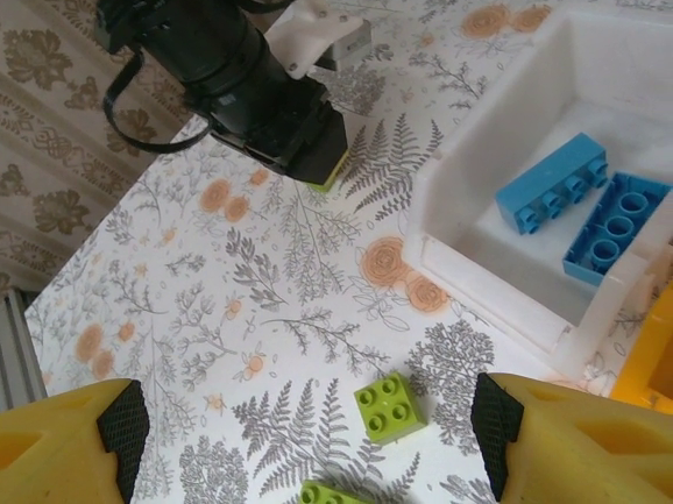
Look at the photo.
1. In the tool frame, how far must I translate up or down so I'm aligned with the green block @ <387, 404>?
Down by 14.1 cm
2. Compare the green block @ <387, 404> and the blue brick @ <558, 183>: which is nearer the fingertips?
The green block
